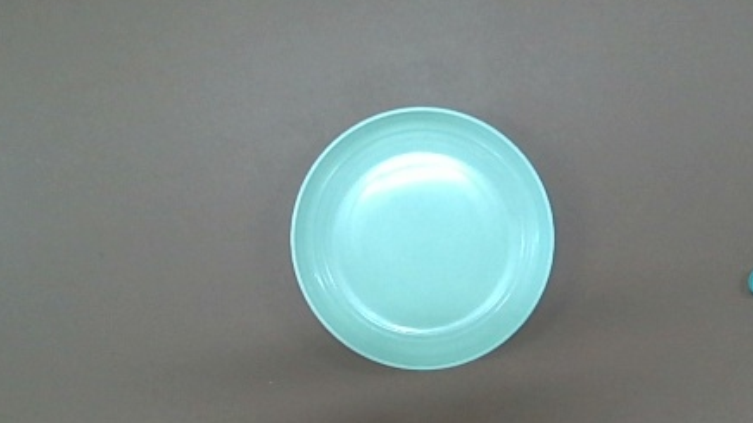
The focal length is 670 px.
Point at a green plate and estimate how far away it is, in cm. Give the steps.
Pixel: (423, 235)
Edges: (292, 238), (553, 238)
Span in the image = 553 - 292 = 261 px
Physical span ≈ 19.5 cm
Distance = focal length * physical span / span in the image = 670 * 19.5 / 261 = 50.1 cm
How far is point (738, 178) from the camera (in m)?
0.528
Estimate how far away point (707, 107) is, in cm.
51.9
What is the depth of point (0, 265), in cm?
52.0
